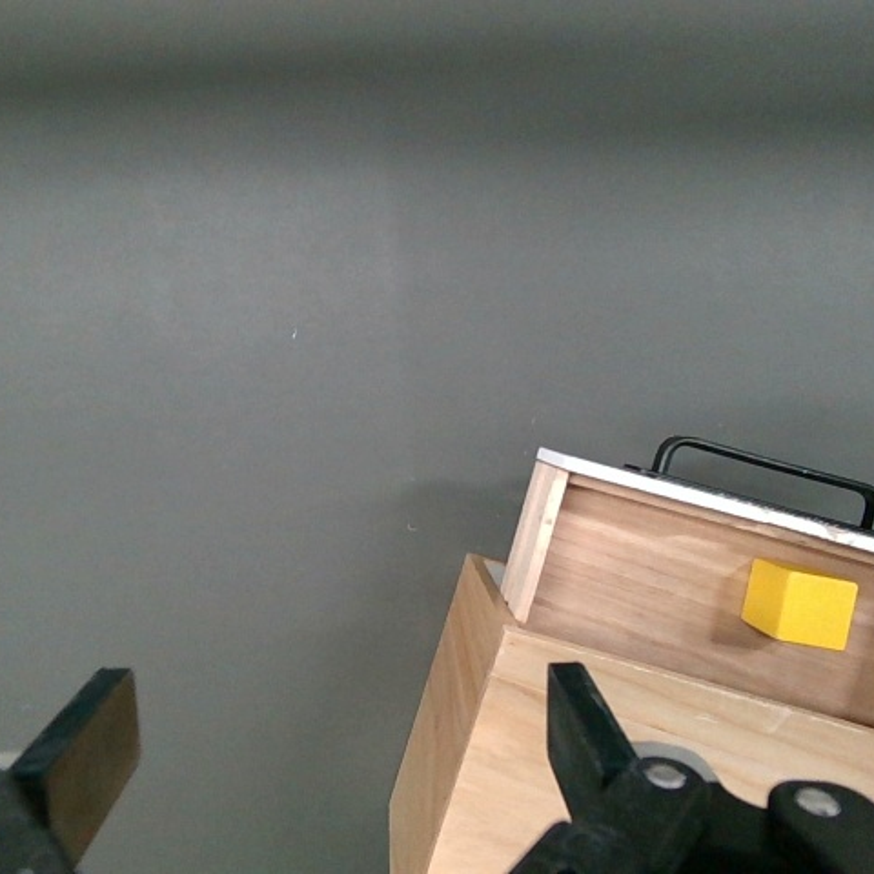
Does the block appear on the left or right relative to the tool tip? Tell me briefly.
Right for the block.

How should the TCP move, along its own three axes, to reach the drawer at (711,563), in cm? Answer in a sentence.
It's 24.8 centimetres to the right, 5.7 centimetres down and 35.3 centimetres forward in the gripper's frame.

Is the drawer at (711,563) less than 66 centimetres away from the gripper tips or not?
yes

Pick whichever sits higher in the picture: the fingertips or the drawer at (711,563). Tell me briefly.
In the picture, the drawer at (711,563) appears higher than the fingertips.

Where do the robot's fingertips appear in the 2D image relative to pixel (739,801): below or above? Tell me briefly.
The robot's fingertips appear above pixel (739,801) in the 2D image.

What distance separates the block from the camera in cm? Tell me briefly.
Roughly 47.4 centimetres.

